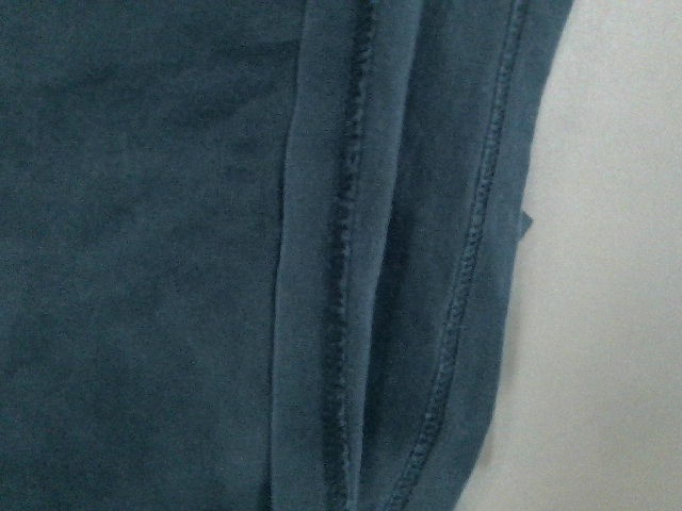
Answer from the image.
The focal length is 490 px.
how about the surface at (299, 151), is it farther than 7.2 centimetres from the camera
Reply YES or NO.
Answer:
YES
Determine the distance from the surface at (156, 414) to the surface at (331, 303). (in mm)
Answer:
The segment joining the surface at (156, 414) and the surface at (331, 303) has a length of 55 millimetres.
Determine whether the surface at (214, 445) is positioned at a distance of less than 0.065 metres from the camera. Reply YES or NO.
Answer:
NO
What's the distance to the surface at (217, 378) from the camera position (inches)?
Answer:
From the lens, the surface at (217, 378) is about 5.2 inches away.
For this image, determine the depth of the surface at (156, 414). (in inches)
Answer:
The surface at (156, 414) has a depth from the camera of 5.1 inches.
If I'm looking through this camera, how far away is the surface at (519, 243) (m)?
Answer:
The depth of the surface at (519, 243) is 0.155 metres.
